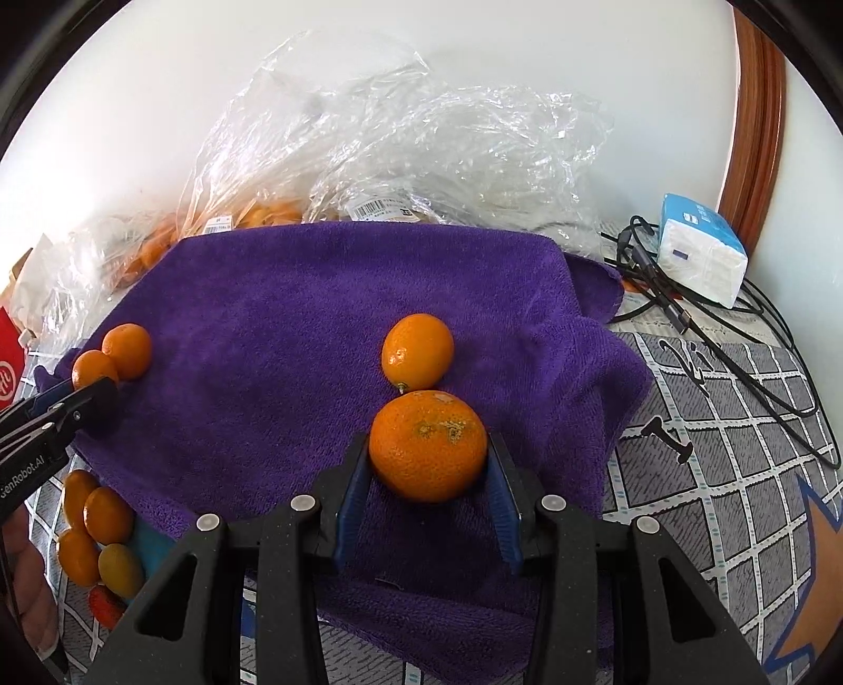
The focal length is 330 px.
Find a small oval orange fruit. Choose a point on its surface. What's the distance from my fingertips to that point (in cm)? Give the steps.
Where the fingertips would meet: at (430, 448), depth ≈ 12.9 cm
Small oval orange fruit: at (418, 351), depth ≈ 13.8 cm
Ahead = object depth - fingertip depth = 13.8 - 12.9 = 0.9 cm
Right of the fingertips ≈ -0.5 cm
Down from the fingertips ≈ -4.0 cm
Distance = sqrt(ahead^2 + right^2 + down^2) = sqrt(0.9^2 + (-0.5)^2 + (-4.0)^2) = 4.1 cm
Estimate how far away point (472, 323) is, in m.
0.18
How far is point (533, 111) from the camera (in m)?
0.19
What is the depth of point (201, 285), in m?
0.22
